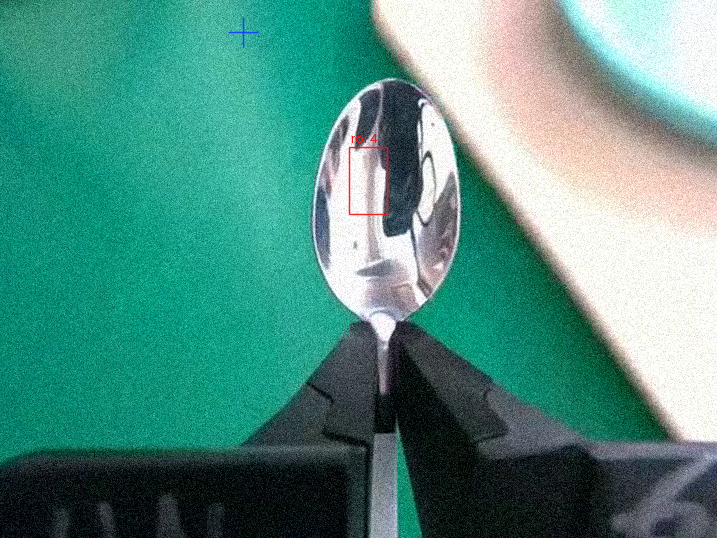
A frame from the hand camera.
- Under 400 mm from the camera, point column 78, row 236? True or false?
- True
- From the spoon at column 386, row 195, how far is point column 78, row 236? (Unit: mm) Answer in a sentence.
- The actual distance between the spoon at column 386, row 195 and point column 78, row 236 is close to 206 mm.
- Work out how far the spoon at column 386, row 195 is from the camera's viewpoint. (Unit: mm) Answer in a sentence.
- Along the camera's viewing axis, the spoon at column 386, row 195 is 110 mm out.
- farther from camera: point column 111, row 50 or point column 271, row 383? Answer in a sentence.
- Between point column 271, row 383 and point column 111, row 50, the one that lies farther from the camera is point column 111, row 50.
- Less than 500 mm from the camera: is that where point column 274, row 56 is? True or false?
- True
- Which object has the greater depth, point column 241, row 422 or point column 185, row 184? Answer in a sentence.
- Between point column 241, row 422 and point column 185, row 184, the greater distance from the camera belongs to point column 185, row 184.
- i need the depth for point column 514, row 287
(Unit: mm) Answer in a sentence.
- The camera is separated from point column 514, row 287 by 204 mm.
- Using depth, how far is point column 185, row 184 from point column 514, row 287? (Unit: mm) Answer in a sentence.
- The distance separating point column 185, row 184 and point column 514, row 287 is roughly 172 mm.
